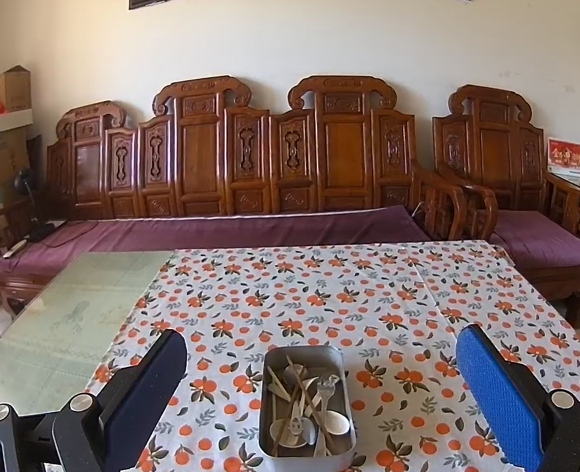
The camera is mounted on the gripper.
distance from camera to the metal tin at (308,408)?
About 45.2 centimetres

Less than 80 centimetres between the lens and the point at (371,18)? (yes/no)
No

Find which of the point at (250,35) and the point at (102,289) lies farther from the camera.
The point at (250,35)

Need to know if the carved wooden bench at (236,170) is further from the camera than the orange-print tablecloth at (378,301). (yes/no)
Yes

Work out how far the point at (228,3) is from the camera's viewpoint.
About 139.9 centimetres

